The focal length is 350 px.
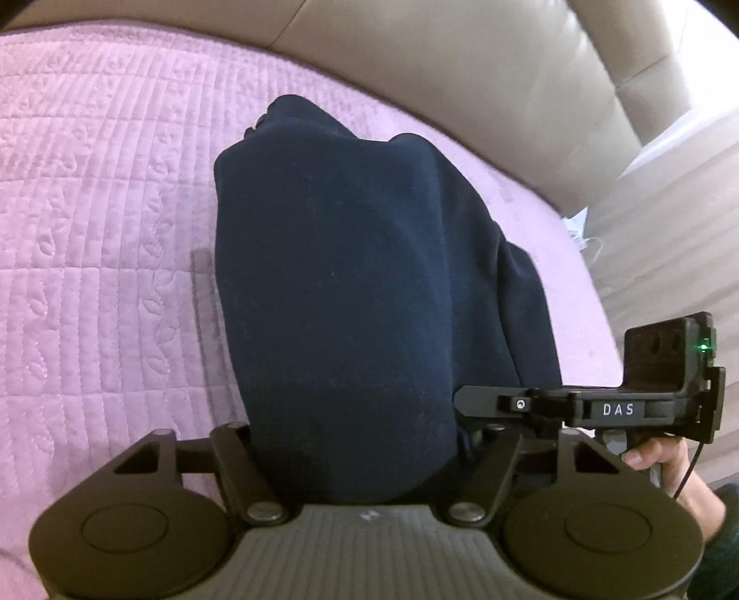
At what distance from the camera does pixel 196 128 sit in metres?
0.195

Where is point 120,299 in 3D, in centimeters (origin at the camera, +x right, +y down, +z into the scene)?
(-12.3, -1.1, 13.7)

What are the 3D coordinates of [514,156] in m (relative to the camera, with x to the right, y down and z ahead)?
(0.263, -0.308, 0.554)

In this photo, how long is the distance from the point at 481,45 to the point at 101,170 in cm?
44.4

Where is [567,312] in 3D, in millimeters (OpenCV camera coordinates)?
(313, -16, 499)

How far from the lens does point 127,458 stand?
6.9 centimetres

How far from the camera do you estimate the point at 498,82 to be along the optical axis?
0.388 meters

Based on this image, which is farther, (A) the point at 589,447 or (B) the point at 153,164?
(B) the point at 153,164

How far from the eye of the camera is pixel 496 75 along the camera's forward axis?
0.375 metres

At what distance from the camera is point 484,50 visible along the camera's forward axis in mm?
333

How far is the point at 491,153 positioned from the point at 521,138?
0.211 feet

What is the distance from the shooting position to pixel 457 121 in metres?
0.449

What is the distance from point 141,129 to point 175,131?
0.026 meters

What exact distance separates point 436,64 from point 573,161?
43.9 centimetres

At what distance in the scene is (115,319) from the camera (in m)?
0.133

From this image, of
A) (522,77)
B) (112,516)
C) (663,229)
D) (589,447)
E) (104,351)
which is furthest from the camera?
(663,229)

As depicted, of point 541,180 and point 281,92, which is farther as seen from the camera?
point 541,180

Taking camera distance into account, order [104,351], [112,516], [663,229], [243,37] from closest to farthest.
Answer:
[112,516] → [104,351] → [243,37] → [663,229]

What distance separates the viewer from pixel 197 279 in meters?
0.170

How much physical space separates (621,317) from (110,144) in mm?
1401

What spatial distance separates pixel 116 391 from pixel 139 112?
0.626 ft

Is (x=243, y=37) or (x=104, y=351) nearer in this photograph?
(x=104, y=351)

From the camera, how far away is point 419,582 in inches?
1.64
